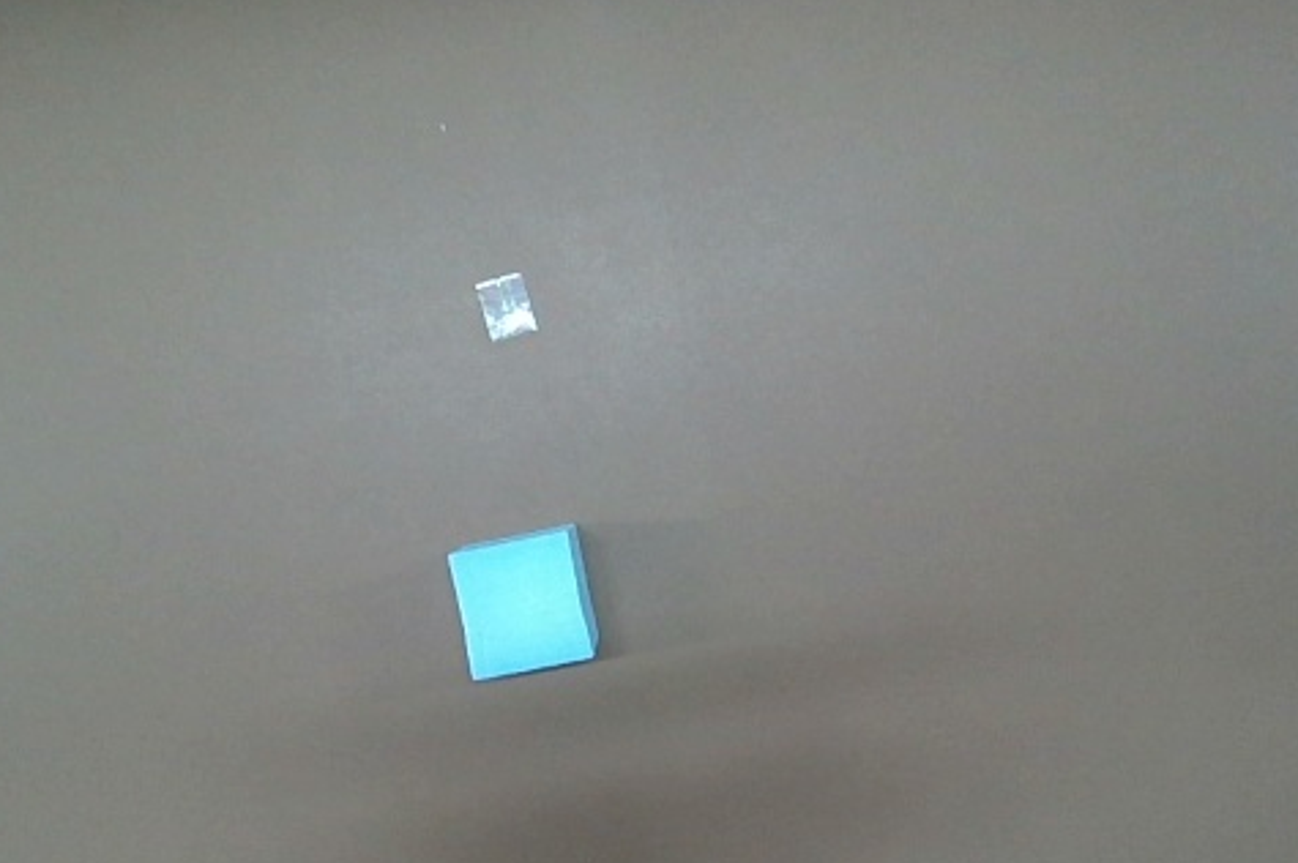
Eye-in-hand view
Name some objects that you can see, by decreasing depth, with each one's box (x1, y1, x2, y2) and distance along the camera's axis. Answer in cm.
- small silver foil square: [475, 273, 538, 341]; 53.3 cm
- light blue cube: [448, 524, 598, 680]; 51.1 cm

